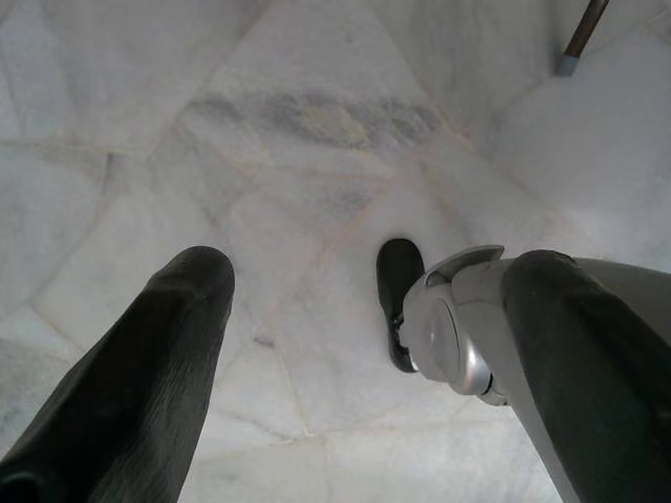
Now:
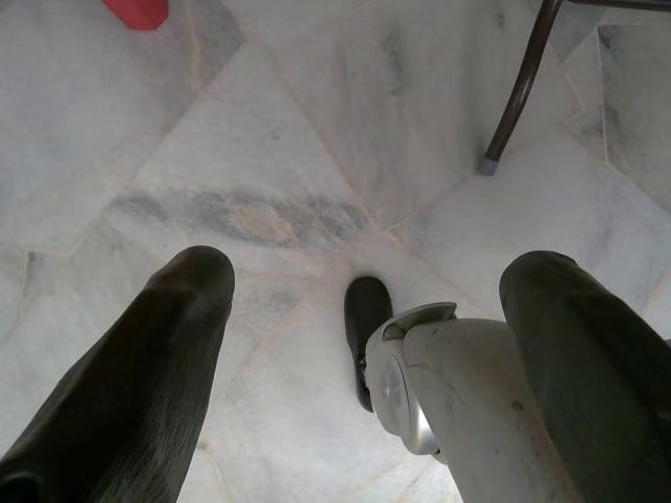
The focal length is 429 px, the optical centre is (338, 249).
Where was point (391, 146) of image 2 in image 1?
[465, 48]
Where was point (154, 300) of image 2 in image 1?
on the gripper
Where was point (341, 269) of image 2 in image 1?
[412, 171]
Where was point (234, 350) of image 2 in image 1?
[303, 250]
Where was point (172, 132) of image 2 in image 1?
[247, 35]
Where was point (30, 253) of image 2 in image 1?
[109, 153]
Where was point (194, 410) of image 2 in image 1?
on the gripper
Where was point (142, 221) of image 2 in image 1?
[216, 123]
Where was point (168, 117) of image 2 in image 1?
[243, 21]
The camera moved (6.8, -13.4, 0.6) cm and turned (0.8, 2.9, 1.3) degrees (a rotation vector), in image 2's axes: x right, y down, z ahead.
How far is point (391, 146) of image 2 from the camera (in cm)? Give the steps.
Same point in image 1: (465, 48)
Lens distortion: small
With the camera's turn undone = (465, 48) rotated by (-0.8, -2.9, -1.3) degrees = (437, 55)
Disparity in y = 55 - 146 = -91 px
Pixels from centre = 55 - 249 = -194 px
Depth = (focal length * move down - pixels from centre * move ahead) / disparity = (429 * (-13.4) - (-194) * 0.6) / (-91) = (-5748.6 - (-116.4)) / (-91) = -5632.2 / (-91) = 61.9 cm
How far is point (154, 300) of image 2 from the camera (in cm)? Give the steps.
Same point in image 1: it moves with the camera, so can't triangulate
Estimated depth ≈ 7.4 cm
